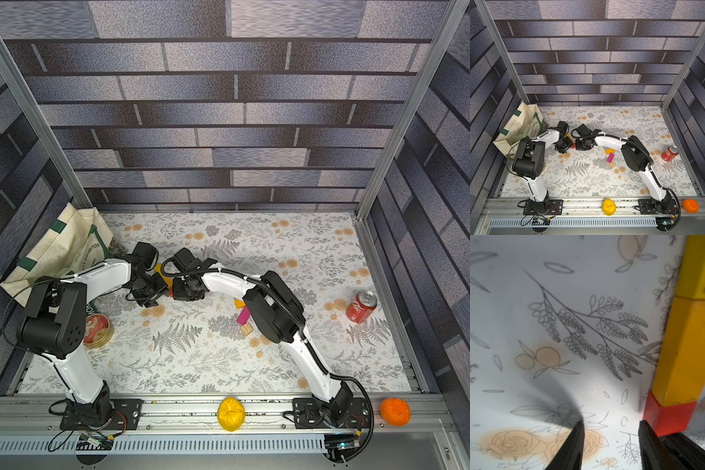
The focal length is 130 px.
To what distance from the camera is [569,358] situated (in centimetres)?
7.3

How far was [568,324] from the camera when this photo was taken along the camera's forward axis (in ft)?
0.214

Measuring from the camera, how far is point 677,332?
0.060 m

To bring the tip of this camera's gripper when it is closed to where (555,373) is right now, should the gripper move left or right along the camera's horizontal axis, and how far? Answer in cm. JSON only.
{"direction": "left", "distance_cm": 3.4}

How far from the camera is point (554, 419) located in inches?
3.60

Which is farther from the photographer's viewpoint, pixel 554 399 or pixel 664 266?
pixel 554 399

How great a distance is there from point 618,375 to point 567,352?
0.110 ft

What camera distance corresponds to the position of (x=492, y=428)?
8.9cm

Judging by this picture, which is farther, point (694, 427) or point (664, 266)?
point (694, 427)

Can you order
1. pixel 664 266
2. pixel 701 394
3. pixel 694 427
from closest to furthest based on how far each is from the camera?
pixel 664 266
pixel 701 394
pixel 694 427

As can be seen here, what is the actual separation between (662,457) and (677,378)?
37 mm

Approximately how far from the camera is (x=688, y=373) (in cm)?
6.7

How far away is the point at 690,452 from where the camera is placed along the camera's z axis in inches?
3.51

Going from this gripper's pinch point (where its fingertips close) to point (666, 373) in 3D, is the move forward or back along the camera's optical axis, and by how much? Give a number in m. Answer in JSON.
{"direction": "back", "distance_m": 0.023}

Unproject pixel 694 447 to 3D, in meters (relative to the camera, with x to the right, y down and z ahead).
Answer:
(0.084, 0.070, 0.090)

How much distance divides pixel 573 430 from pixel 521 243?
0.090 meters

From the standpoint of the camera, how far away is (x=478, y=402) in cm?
8.0

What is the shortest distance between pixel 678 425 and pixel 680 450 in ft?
0.073

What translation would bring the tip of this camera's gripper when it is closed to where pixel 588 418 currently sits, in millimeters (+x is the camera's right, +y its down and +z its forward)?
(-15, -6, 1)

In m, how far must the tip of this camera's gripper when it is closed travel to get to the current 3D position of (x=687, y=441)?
0.066

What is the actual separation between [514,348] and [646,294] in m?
0.067

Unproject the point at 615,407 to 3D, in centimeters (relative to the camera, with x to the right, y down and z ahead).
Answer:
(2.1, 3.7, 9.3)

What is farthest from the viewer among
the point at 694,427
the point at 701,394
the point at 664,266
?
the point at 694,427

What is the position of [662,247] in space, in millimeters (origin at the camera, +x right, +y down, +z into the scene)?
(33, -43, 53)

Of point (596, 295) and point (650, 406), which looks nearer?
point (596, 295)

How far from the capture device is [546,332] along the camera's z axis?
66 millimetres
